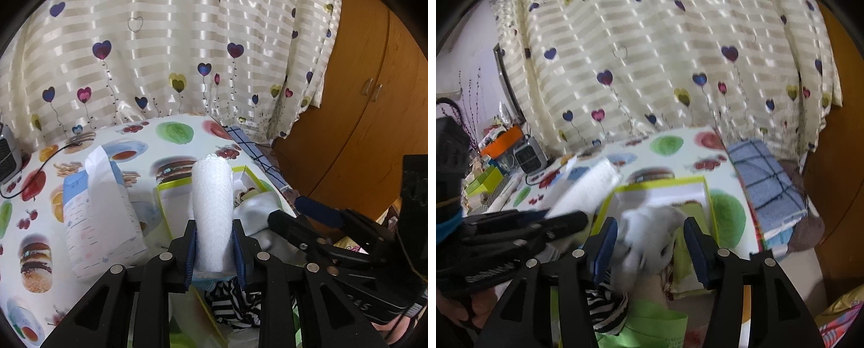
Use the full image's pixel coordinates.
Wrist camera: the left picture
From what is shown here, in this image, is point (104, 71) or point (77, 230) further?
point (104, 71)

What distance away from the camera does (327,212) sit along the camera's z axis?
0.440ft

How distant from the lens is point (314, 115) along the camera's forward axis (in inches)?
27.94

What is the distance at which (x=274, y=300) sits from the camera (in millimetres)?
49

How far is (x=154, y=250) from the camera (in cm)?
18.6

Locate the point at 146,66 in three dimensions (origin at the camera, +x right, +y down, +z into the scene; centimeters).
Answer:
(-20.0, -34.7, 37.7)

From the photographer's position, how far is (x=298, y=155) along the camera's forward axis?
0.88 meters

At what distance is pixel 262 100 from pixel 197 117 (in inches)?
17.04

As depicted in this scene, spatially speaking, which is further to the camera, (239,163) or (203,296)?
(239,163)

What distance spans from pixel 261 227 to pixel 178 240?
0.07m

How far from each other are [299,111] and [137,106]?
0.74m

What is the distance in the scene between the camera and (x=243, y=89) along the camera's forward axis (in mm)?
605

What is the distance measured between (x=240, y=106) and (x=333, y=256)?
27.99 inches

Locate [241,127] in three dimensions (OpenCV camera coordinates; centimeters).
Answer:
(13.6, -26.2, 75.4)

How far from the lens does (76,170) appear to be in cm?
23.8

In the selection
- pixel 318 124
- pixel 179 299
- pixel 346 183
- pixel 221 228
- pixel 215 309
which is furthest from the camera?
pixel 318 124

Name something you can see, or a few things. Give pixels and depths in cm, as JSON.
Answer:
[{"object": "white rolled towel", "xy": [212, 208], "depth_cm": 11.0}]

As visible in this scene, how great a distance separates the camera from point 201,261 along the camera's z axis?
9.7cm
